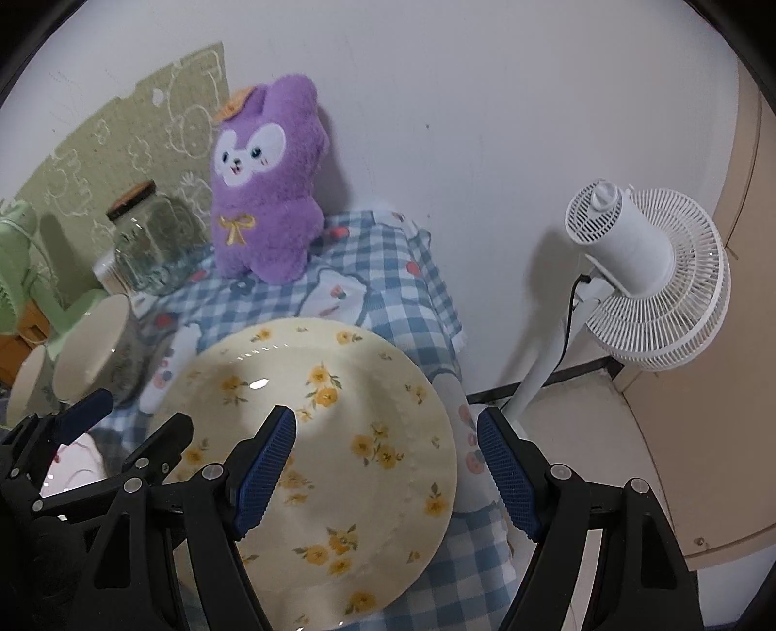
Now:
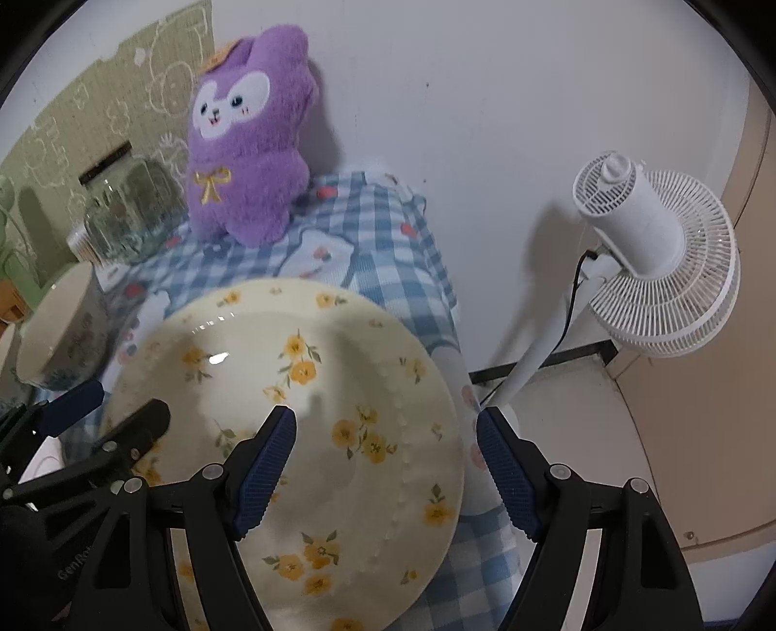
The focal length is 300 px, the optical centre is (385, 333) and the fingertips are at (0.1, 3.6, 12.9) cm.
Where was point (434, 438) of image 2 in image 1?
[433, 447]
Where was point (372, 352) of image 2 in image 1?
[383, 380]
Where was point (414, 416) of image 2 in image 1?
[418, 430]
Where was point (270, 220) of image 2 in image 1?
[290, 261]
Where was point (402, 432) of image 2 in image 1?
[408, 443]
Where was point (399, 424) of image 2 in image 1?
[406, 437]
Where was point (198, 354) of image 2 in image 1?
[235, 382]
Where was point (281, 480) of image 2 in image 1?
[308, 484]
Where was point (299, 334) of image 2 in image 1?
[323, 365]
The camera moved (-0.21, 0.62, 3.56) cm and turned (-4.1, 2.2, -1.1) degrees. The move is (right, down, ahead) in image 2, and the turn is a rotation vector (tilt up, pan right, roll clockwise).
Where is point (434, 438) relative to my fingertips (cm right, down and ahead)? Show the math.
In image 1: (433, 447)
Lens distortion: small
With the camera's turn undone = (433, 447) rotated by (4.1, -2.2, 1.1) degrees = (418, 423)
Shift in x = 418 − 434 = -16 px
Pixels from centre = 418 − 385 = 33 px
Depth = (focal length × move right − pixels from centre × move ahead) ÷ shift = (300 × (-0.21) − 33 × 3.56) ÷ (-16) = (-63 − 117.48) ÷ (-16) = -180.48 ÷ (-16) = 11.3 cm
Right of the camera ≈ 1.9 cm
Down from the camera ≈ 4.1 cm
From the fingertips = (right, down, depth) − fingertips = (1.9, 4.1, 11.3) − (0.1, 3.6, 12.9) = (1.8, 0.5, -1.6) cm
If I closed now, would that point be between the fingertips? yes
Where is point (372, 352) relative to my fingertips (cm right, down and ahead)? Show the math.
In image 1: (383, 380)
Lens distortion: small
With the camera's turn undone = (383, 380) rotated by (4.1, -2.2, 1.1) degrees = (371, 358)
Shift in y = 358 − 352 = 6 px, too small to triangulate
Depth ≈ 14.6 cm
Right of the camera = (x − centre x) × depth ÷ focal length = (372 − 385) × 14.6 ÷ 300 = -0.6 cm
Down from the camera = (y − centre y) × depth ÷ focal length = (352 − 333) × 14.6 ÷ 300 = 0.9 cm
From the fingertips = (right, down, depth) − fingertips = (-0.6, 0.9, 14.6) − (0.1, 3.6, 12.9) = (-0.7, -2.7, 1.7) cm
If I closed now, would that point be between the fingertips? no
